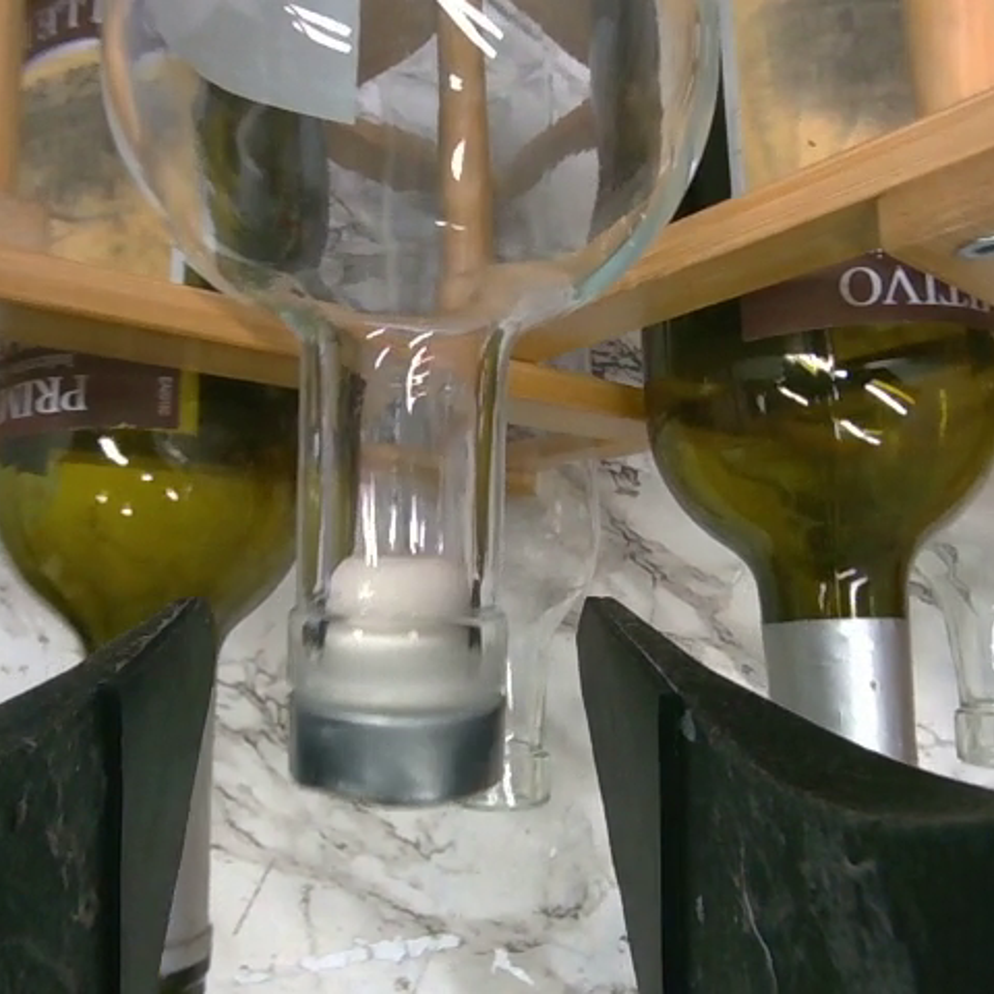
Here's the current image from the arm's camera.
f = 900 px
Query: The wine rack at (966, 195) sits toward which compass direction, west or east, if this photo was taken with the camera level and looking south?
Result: West.
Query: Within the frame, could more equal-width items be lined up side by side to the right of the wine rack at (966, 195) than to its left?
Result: No.
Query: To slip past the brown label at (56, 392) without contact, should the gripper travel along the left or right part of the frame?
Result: Right.
